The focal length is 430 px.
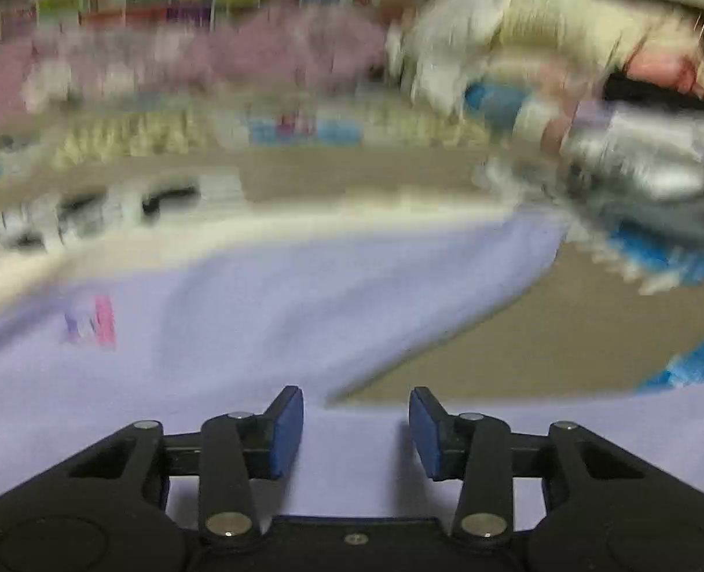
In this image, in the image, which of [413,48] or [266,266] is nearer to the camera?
[266,266]

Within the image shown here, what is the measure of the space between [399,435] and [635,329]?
0.203m

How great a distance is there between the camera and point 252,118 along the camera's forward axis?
66.1 cm

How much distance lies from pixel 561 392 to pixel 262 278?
0.188 meters

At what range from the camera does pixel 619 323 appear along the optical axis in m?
0.262

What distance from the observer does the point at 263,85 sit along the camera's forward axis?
39.45 inches

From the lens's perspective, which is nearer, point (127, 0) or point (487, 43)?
point (487, 43)

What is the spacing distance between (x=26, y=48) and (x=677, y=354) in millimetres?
1652

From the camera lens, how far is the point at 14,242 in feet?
0.967

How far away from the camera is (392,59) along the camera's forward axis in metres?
1.281

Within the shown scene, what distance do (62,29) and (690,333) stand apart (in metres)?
1.672

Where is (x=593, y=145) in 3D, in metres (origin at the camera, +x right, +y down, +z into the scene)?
(0.294, -0.173, 0.448)

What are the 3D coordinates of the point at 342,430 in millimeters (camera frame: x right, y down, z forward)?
(-4, 60, 173)

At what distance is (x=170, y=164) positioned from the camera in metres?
0.457

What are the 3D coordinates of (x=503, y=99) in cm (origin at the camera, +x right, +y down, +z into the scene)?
(32.8, -41.0, 84.1)

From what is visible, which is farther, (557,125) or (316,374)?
(557,125)

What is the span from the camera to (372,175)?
1.496 ft

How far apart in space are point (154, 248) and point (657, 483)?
1.020 ft

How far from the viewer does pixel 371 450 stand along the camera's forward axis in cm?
16.7

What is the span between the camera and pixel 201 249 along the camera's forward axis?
0.961ft

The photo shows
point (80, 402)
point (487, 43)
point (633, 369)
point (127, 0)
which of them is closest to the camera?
point (80, 402)

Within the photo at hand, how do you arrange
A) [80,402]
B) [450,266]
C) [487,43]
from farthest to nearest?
[487,43], [450,266], [80,402]

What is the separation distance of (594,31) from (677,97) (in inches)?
12.28
